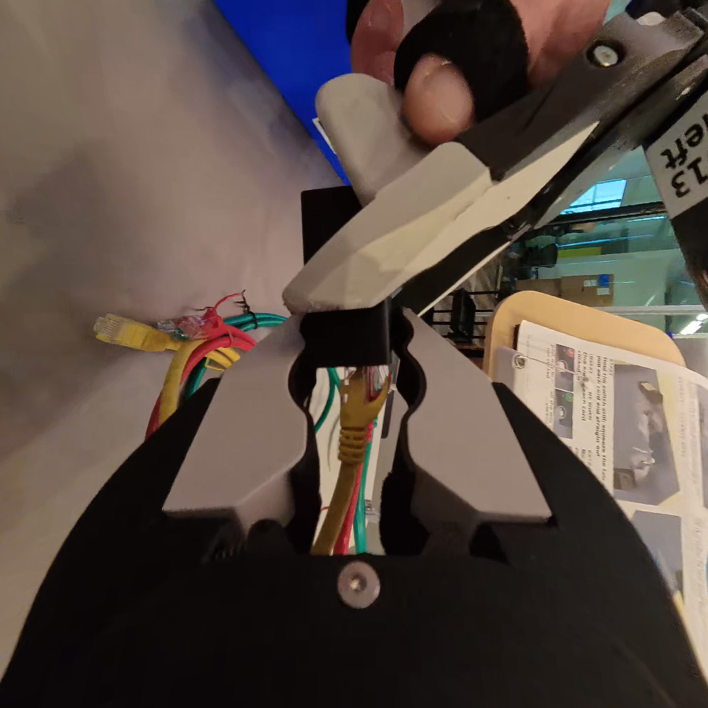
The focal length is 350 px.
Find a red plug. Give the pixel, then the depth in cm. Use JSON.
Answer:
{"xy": [191, 323], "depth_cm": 19.0}

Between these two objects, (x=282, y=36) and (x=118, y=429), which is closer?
(x=118, y=429)

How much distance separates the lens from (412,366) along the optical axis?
10.2 cm

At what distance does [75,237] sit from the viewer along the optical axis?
0.558 ft

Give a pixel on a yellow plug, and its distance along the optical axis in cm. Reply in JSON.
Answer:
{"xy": [359, 400], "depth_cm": 10.6}

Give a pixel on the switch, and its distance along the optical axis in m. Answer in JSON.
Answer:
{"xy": [345, 342], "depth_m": 0.099}

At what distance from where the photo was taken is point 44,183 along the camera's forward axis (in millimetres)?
159

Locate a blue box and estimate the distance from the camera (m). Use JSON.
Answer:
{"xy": [291, 16], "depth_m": 0.219}

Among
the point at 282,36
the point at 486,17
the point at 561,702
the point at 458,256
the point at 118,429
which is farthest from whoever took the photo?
the point at 282,36

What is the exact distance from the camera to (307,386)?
0.109 metres

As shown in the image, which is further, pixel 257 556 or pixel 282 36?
pixel 282 36

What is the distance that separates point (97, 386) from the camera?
0.598 ft

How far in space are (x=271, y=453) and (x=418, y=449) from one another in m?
0.031

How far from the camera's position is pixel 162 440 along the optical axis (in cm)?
7.7

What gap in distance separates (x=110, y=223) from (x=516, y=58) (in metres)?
0.195

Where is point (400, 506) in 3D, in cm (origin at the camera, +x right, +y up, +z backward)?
(4.7, -15.0, -35.4)

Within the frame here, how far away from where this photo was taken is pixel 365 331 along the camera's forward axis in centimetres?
9.9

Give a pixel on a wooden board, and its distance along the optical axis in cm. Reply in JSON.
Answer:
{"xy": [584, 314], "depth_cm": 33.5}

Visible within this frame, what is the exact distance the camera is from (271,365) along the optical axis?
9.9 cm

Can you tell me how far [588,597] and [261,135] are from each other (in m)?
0.318

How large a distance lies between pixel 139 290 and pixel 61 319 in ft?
0.133

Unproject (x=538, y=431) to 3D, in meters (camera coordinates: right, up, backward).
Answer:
(0.042, -0.017, -0.080)
